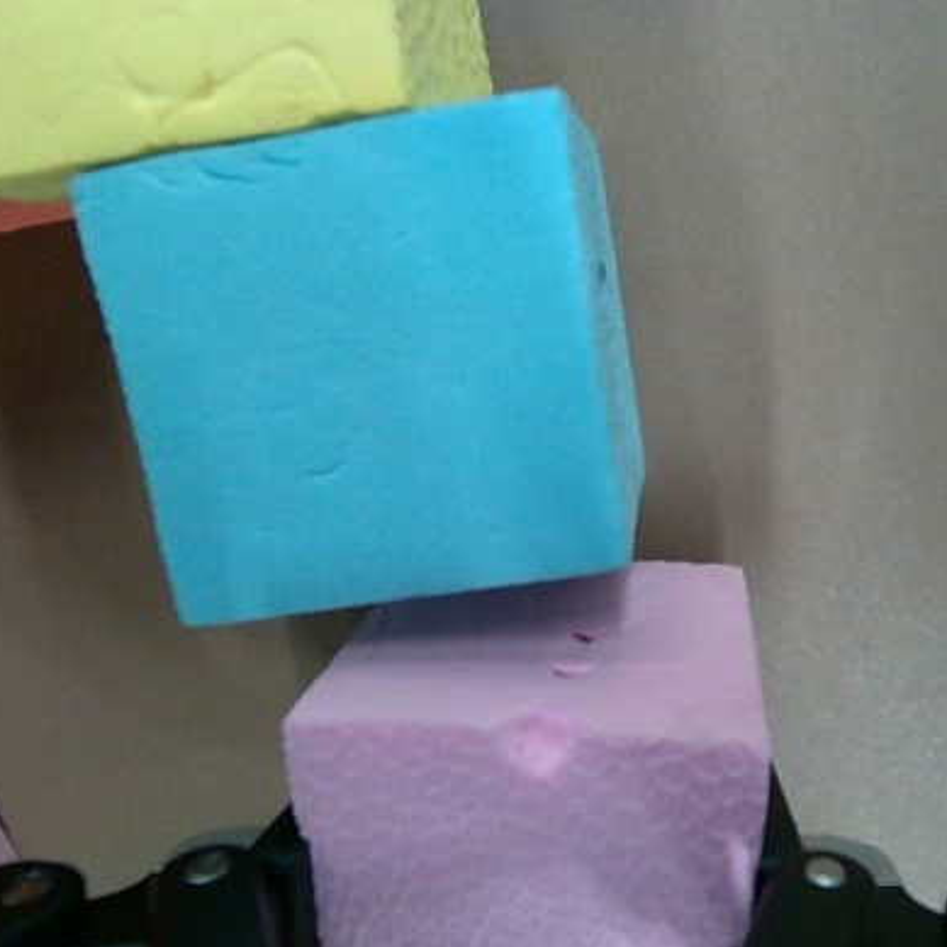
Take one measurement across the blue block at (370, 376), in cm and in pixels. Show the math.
True size ~ 5.7 cm
Endpoints: (327, 126), (408, 594)
Apparent size = sqrt((408 - 327)**2 + (594 - 126)**2) = 475 px
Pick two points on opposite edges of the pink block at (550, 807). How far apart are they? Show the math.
True size ~ 5.9 cm
Endpoints: (305, 833), (765, 785)
Apparent size = sqrt((765 - 305)**2 + (833 - 785)**2) = 462 px
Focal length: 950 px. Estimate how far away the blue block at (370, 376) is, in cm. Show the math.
Depth = focal length * true size / apparent size = 950 * 5.7 / 475 = 11.4 cm
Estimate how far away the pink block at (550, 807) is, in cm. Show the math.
Depth = focal length * true size / apparent size = 950 * 5.9 / 462 = 12.1 cm
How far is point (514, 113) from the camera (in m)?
0.108
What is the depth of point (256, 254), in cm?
11.3
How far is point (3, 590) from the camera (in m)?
0.187
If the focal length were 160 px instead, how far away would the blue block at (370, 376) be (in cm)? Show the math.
Depth = focal length * true size / apparent size = 160 * 5.7 / 475 = 1.9 cm
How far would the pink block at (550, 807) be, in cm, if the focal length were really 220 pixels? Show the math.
Depth = focal length * true size / apparent size = 220 * 5.9 / 462 = 2.8 cm
